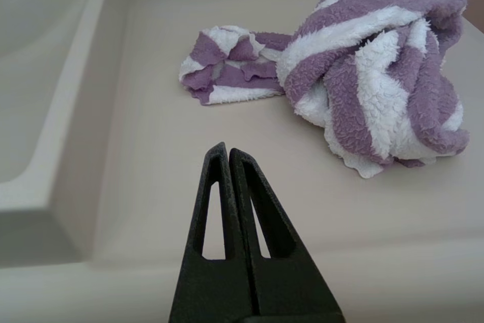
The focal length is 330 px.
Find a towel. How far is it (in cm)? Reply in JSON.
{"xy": [358, 72], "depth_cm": 19.9}
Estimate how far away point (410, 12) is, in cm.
20.7
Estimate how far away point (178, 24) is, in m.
0.36
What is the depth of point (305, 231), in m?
0.20
